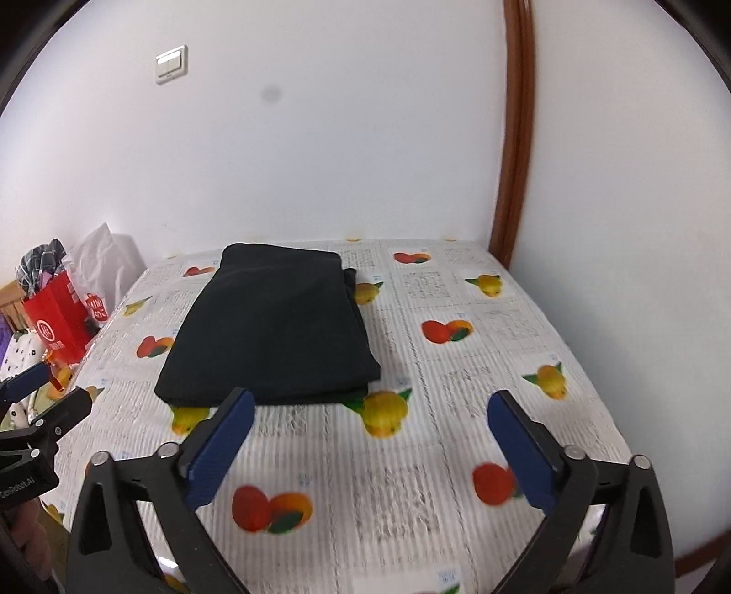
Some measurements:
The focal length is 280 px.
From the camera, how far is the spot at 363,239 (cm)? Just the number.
68.6
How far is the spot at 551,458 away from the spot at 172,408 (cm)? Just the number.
39.6
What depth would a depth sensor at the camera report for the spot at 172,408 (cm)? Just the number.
29.0
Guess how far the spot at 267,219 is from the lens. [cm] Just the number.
62.8
